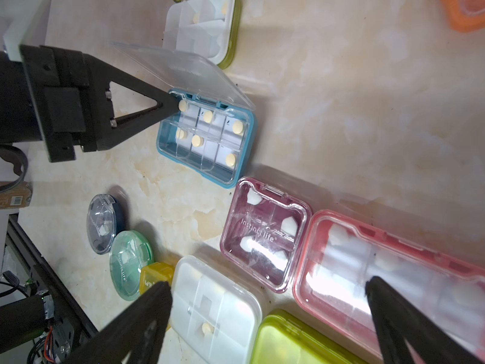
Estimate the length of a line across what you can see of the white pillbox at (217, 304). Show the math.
Physical size ≈ 7.3 cm
Edge pixels: (190, 347), (232, 281)
Size in pixels = √((232 - 190)² + (347 - 281)²) = 78 px
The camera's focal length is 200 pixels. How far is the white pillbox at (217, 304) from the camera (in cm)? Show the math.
Depth = focal length · physical size / size in pixels = 200 · 7.3 / 78 = 18.7 cm
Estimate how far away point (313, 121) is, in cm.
16.9
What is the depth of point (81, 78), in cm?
14.2
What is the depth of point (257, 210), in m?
0.169
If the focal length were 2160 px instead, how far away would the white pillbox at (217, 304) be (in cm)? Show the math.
Depth = focal length · physical size / size in pixels = 2160 · 7.3 / 78 = 202.2 cm
